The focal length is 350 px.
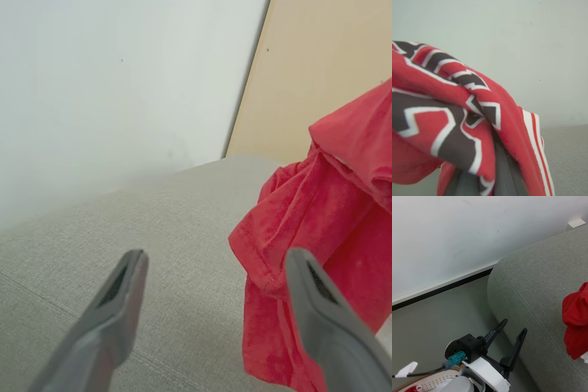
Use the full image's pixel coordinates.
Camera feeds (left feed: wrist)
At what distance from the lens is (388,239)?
19.4cm

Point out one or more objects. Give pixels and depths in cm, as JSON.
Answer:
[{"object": "seat", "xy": [95, 274], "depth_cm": 41.0}, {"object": "clothing", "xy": [370, 245], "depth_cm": 19.7}, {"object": "beige panel", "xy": [356, 33], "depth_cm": 121.4}]

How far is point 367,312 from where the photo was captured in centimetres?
20.0

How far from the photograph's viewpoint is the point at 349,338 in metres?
0.07

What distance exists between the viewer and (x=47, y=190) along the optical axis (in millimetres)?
819

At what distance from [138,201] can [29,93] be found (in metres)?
0.32

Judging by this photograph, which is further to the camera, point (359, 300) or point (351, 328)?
point (359, 300)

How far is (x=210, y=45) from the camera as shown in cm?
122.8

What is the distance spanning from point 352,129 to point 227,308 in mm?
278

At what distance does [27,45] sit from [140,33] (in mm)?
330

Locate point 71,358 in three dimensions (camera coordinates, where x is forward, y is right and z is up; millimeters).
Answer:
(70, -26, -34)

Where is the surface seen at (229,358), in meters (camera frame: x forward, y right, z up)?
(0.340, 0.035, -0.168)

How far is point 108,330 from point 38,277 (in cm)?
36.3

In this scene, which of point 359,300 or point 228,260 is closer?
point 359,300

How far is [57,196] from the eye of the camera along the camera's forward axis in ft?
2.80

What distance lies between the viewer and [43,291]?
0.39 metres

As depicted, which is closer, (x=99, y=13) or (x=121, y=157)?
(x=99, y=13)

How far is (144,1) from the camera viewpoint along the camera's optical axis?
876 mm
